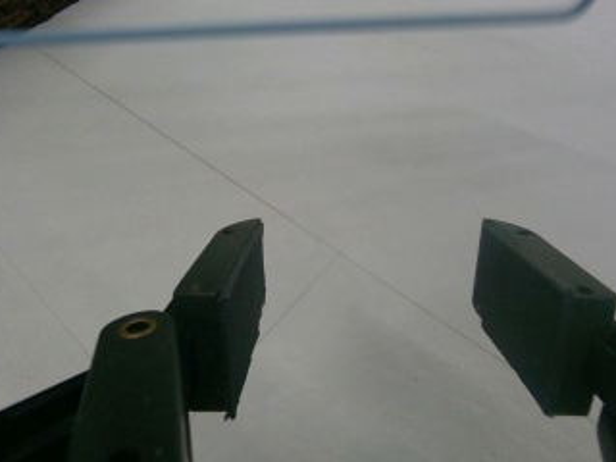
Can you tell if the point at (235, 56) is closer to the camera than the point at (505, 72)? True or false? False
Need the farther of the point at (316, 166) and the point at (507, 247) from the camera. The point at (316, 166)
What's the range from the camera to the point at (513, 208)? 169 mm
Does the point at (505, 384) lie farther from the camera than the point at (268, 216)? True or false? False
Roughly how far is the point at (505, 384) from the point at (316, 166) in the actual scene? 119 mm
I'm wondering how far the point at (268, 216) is from the point at (505, 72). 146 mm
